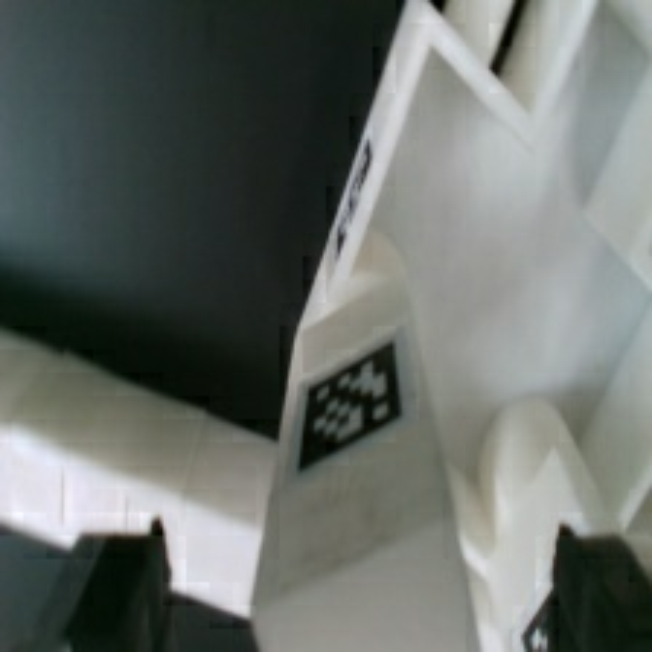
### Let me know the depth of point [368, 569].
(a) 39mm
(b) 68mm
(b) 68mm

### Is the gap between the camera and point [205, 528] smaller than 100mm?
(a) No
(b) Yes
(a) No

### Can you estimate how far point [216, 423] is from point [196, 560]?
29mm.

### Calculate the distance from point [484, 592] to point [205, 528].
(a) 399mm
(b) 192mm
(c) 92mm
(c) 92mm

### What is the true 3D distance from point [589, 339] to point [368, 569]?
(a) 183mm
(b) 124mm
(b) 124mm

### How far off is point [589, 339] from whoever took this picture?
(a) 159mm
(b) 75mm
(a) 159mm

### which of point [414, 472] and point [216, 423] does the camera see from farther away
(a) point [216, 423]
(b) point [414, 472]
(a) point [216, 423]

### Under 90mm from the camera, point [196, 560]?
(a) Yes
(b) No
(b) No

